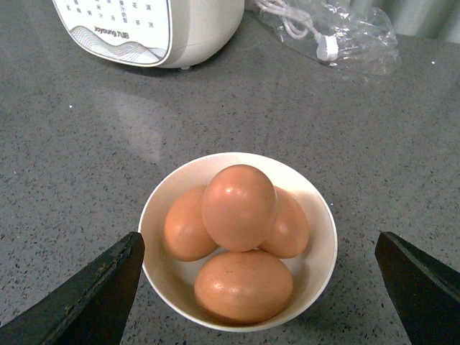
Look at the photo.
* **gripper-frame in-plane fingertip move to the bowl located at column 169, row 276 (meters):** left by 0.044, down by 0.066
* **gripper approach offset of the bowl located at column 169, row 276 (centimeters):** 4.0
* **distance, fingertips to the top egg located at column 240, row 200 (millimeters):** 41
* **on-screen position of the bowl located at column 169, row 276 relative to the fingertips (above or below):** below
